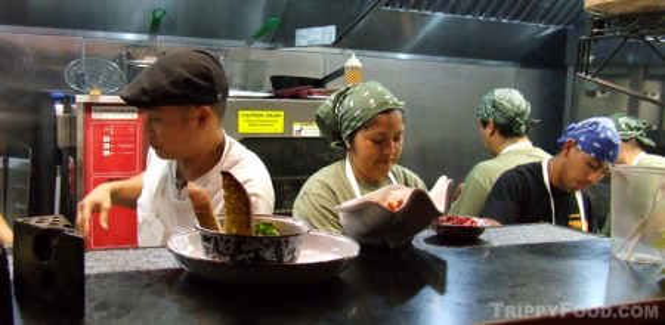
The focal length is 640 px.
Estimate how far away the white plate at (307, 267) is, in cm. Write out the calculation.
Endpoints: (166, 247), (360, 250)
True size ≈ 27.7 cm
Size in pixels = √((360 - 166)² + (250 - 247)²) = 194 px
Distance = focal length × true size / size in pixels = 640 × 27.7 / 194 = 91.4 cm
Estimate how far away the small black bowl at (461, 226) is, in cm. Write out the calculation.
Endpoints: (433, 223), (489, 225)
True size ≈ 11.6 cm
Size in pixels = √((489 - 433)² + (225 - 223)²) = 56 px
Distance = focal length × true size / size in pixels = 640 × 11.6 / 56 = 132.6 cm
